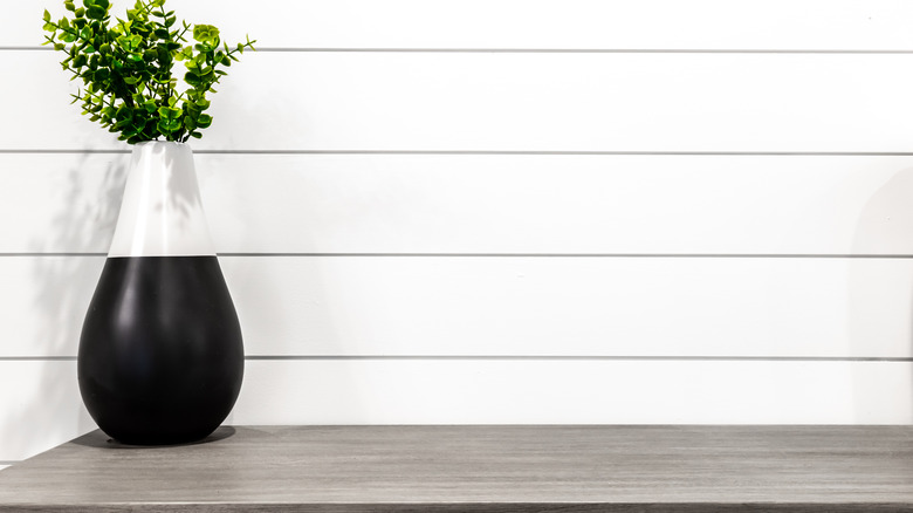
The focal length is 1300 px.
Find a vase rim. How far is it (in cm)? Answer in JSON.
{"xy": [160, 142], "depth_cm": 170.4}
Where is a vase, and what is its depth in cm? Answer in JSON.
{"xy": [159, 313], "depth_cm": 165.2}
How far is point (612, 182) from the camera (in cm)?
188.2
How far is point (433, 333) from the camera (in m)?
1.88
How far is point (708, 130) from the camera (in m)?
1.88
